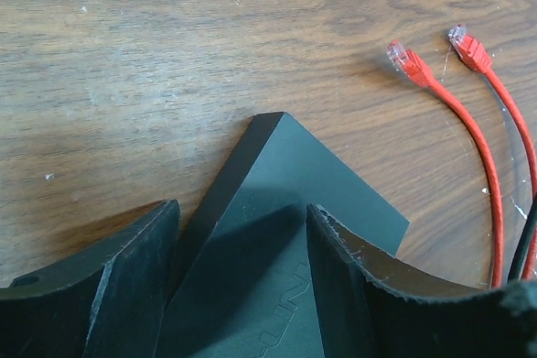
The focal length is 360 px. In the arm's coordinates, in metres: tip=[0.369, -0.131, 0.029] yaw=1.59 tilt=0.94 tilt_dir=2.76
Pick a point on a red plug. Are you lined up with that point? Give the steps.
Red plug: pixel (471, 52)
Spot straight below the gripper: (241, 210)
Gap right in the image ≈ 0.179 m
Gap up in the image ≈ 0.093 m
Image right, in the arm's axes = (cos(yaw), sin(yaw)) = (cos(1.59), sin(1.59)) = (-0.019, 1.000)
Image up, in the arm's axes = (-sin(yaw), cos(yaw)) = (-1.000, -0.019)
Move = gap right · image right + gap up · image up = 0.179 · (-0.019, 1.000) + 0.093 · (-1.000, -0.019) = (-0.096, 0.177) m
Goal = tip + move = (0.369, -0.131) + (-0.096, 0.177) = (0.273, 0.046) m
Distance to move = √((-0.096)² + 0.177²) = 0.201 m
Lined up (within 0.02 m)? 0.201 ≥ 0.02, so no
